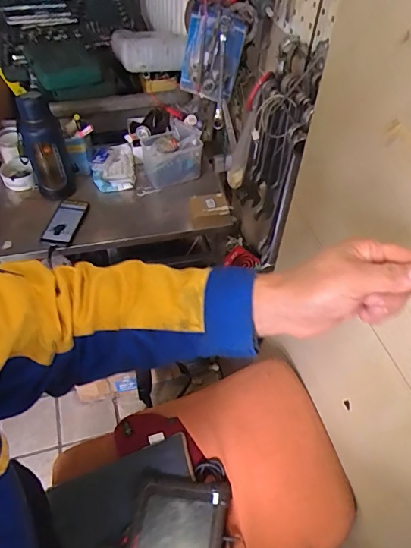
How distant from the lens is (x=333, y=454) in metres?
0.85

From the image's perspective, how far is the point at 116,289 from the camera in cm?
43.6

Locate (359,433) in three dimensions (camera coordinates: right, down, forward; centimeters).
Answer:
(27.0, 28.0, 77.1)

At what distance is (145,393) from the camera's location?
5.402ft

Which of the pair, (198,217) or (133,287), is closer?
(133,287)

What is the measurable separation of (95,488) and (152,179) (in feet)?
2.76

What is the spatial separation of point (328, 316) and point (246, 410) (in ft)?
2.29

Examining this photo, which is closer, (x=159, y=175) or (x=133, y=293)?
(x=133, y=293)

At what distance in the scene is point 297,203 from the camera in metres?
0.82

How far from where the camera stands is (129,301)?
42.0 cm

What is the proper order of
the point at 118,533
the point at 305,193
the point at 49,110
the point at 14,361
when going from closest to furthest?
the point at 14,361 → the point at 305,193 → the point at 118,533 → the point at 49,110

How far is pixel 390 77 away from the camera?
0.52 meters

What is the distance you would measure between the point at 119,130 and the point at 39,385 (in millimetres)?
1224

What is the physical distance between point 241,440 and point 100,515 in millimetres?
379

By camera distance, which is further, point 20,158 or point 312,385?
point 20,158

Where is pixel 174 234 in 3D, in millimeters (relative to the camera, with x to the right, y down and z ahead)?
(-84, -105, 1176)

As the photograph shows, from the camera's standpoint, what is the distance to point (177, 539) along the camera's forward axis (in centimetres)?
97.9

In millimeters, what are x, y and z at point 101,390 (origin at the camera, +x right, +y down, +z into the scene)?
(-400, 446, 1684)

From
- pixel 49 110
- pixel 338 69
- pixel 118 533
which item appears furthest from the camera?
pixel 49 110

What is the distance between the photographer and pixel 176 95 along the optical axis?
4.417 feet

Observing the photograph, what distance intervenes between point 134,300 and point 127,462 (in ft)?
2.76

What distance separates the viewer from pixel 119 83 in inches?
64.91

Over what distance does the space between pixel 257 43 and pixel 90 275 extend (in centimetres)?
90.3
